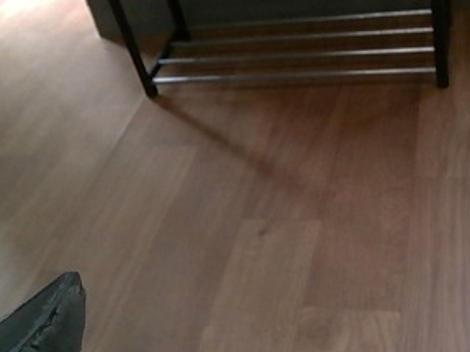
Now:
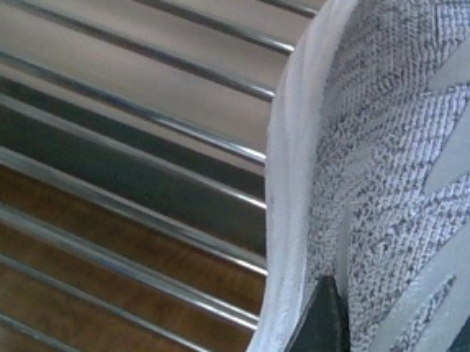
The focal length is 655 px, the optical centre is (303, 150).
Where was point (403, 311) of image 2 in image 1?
moved
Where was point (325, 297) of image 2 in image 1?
on the gripper
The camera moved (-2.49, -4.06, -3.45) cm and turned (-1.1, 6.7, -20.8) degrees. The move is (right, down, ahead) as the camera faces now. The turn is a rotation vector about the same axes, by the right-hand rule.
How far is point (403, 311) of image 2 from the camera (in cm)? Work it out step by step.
In image 1: it moved, so can't triangulate
Depth ≈ 7.8 cm
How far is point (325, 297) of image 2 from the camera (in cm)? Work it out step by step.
In image 1: it moves with the camera, so can't triangulate
Depth ≈ 8.7 cm
